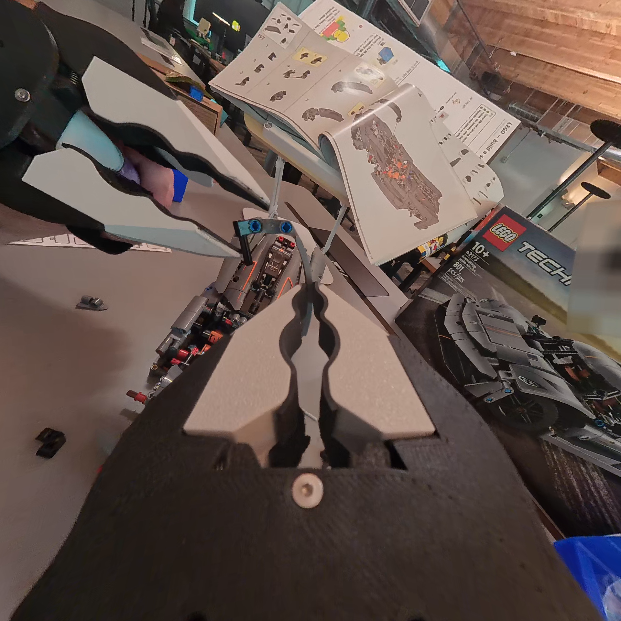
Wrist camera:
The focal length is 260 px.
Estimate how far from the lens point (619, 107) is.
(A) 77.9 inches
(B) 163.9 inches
(B) 163.9 inches
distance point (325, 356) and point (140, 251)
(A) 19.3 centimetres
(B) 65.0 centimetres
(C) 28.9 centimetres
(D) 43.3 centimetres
(C) 28.9 centimetres
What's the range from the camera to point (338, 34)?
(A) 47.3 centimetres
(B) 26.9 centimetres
(A) 47.3 centimetres
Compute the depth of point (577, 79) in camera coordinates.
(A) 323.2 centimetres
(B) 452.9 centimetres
(B) 452.9 centimetres
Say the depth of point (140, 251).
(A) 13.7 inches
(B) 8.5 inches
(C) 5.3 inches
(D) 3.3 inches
(A) 13.7 inches
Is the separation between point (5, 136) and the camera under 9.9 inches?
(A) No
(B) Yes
(B) Yes
